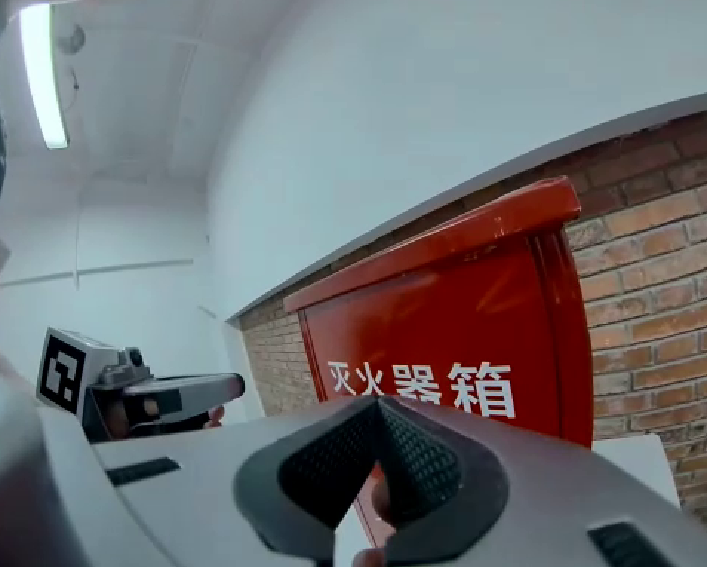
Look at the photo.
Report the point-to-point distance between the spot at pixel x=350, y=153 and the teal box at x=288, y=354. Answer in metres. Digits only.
Not visible.
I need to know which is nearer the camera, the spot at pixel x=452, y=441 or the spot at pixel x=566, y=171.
spot at pixel x=452, y=441
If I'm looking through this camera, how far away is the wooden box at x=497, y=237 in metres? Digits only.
Not in view.
